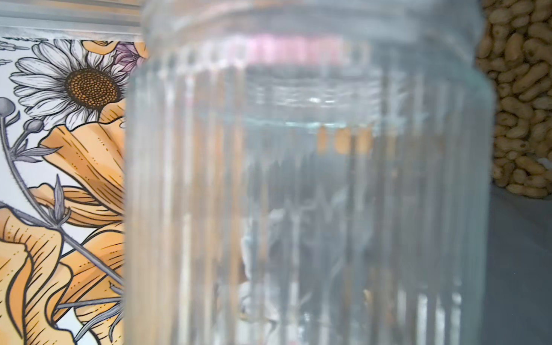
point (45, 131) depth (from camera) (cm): 29.4
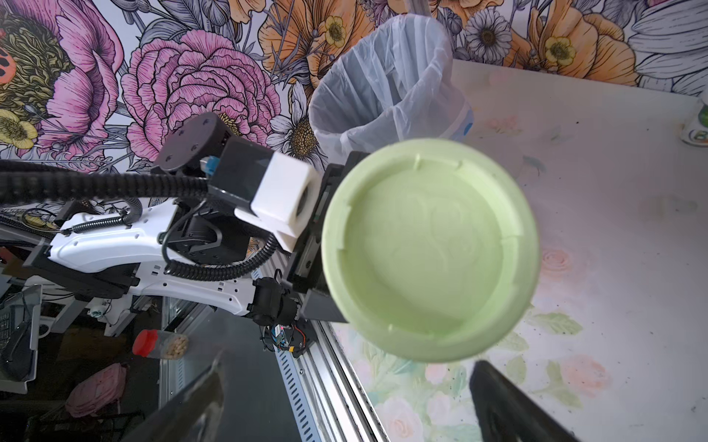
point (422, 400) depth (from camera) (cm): 40.7
